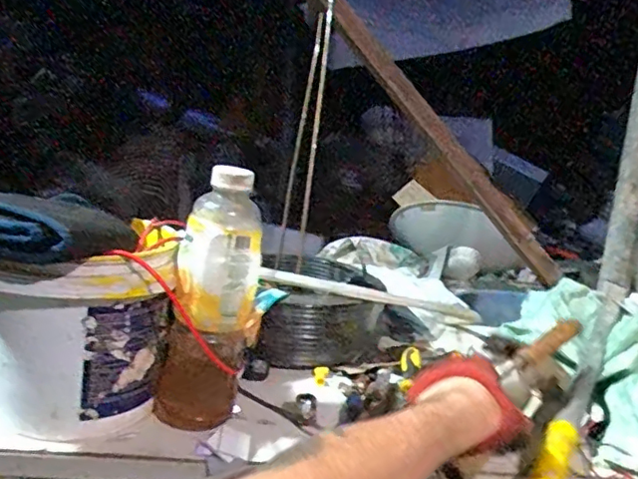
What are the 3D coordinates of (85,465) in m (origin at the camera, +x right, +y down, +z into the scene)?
(-0.216, 0.208, 0.514)

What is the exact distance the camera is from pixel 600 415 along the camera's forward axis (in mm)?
638

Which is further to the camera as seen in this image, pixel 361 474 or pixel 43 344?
pixel 43 344

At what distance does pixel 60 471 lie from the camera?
0.512 m

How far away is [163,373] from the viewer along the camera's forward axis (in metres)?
0.585

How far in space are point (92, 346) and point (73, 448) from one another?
10.1 cm

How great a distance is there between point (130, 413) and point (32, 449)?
91 mm

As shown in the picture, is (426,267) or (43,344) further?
(426,267)

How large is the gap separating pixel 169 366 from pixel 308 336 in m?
0.203

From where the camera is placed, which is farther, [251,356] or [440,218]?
[440,218]

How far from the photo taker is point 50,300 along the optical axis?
0.478m

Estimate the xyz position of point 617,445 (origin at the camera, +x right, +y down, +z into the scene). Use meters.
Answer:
(0.308, 0.213, 0.602)

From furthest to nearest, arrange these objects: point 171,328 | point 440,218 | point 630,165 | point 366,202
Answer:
point 366,202
point 440,218
point 630,165
point 171,328

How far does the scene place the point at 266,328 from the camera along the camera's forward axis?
2.289ft

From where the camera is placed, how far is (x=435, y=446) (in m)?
0.445

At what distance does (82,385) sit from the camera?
1.702 feet

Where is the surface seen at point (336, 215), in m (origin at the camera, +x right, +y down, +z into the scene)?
(0.059, -0.084, 1.953)

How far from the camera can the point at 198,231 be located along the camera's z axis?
52.0 centimetres

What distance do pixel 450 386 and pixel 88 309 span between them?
333 millimetres

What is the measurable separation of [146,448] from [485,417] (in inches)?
12.78

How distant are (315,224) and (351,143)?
12.57 inches

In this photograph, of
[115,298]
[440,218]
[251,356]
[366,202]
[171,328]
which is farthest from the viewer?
[366,202]

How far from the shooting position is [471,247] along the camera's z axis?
1754 mm
